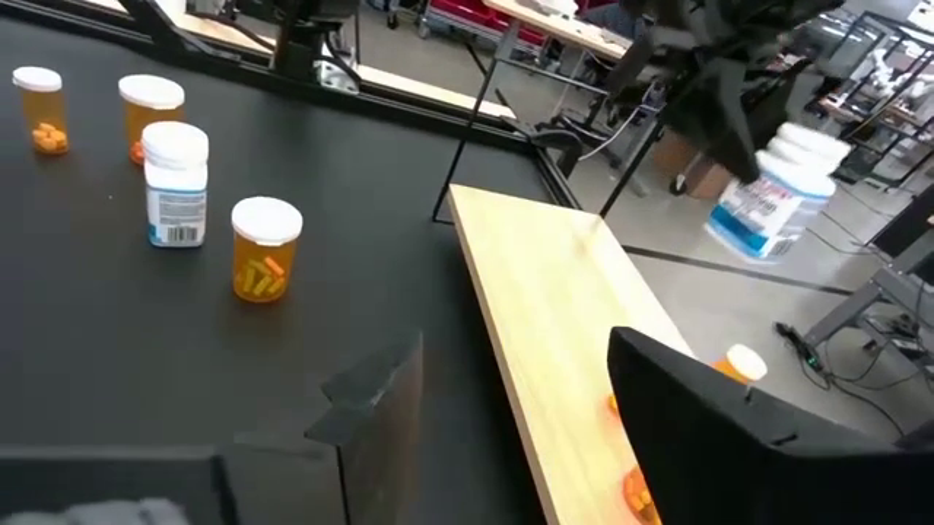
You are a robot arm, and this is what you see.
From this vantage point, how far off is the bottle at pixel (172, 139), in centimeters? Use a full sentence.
The camera is separated from the bottle at pixel (172, 139) by 31.7 centimeters.
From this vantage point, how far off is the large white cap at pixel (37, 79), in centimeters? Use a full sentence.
The camera is separated from the large white cap at pixel (37, 79) by 34.8 centimeters.
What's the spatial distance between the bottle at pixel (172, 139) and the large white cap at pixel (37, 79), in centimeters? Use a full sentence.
Measured in 3D, the distance from the bottle at pixel (172, 139) to the large white cap at pixel (37, 79) is 13.5 centimeters.
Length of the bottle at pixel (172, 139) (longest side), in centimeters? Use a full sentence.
Physically, the bottle at pixel (172, 139) is about 9.0 centimeters in length.
